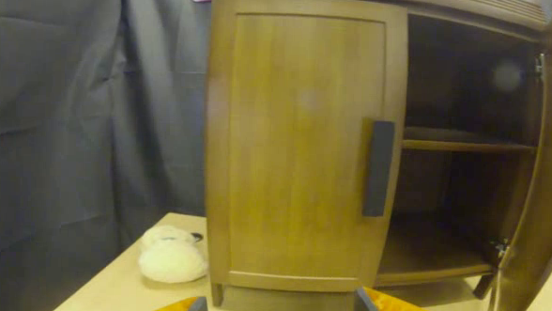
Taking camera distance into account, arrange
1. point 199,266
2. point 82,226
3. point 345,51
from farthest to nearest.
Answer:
point 82,226, point 199,266, point 345,51

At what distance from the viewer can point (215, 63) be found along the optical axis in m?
0.406

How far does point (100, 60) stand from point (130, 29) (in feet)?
0.851

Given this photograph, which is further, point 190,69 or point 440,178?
point 190,69

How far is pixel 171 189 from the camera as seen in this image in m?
1.468

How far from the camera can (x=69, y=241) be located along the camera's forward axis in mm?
1084

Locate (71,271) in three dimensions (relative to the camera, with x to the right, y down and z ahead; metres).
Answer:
(-0.940, 0.623, 1.064)

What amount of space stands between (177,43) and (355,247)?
1.410 m

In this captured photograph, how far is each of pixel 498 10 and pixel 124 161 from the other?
5.352 feet

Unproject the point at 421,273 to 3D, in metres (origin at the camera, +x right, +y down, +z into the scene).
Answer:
(0.273, 0.254, 0.477)

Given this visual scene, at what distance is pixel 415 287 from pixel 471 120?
1.587 feet

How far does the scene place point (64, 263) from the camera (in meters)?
1.030

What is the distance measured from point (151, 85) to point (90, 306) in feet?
4.172

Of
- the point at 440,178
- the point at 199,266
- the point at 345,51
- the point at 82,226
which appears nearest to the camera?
the point at 345,51

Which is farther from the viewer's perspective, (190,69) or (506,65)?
(190,69)

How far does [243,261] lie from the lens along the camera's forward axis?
47.9 cm

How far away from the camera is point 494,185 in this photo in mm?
499

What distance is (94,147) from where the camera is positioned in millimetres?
1270

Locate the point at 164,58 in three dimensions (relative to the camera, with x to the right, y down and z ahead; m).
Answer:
(-0.574, -0.563, 1.403)

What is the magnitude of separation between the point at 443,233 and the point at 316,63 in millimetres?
565

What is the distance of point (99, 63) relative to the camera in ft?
4.197

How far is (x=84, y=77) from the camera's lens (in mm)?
1188

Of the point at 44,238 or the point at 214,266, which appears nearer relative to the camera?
the point at 214,266
